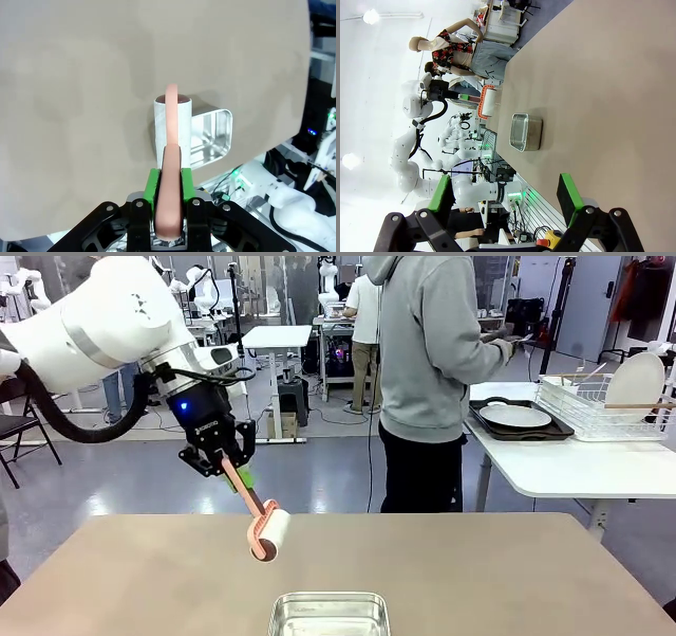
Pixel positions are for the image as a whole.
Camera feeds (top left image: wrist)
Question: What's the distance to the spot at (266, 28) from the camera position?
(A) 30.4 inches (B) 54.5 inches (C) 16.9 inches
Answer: C

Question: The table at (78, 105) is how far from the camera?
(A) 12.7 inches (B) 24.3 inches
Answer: A

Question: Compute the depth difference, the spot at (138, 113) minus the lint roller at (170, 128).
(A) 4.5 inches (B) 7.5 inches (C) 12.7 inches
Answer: B

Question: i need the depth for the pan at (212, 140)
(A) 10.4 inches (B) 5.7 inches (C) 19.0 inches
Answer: C

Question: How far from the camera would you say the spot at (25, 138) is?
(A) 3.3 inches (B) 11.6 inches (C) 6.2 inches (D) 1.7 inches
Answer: B

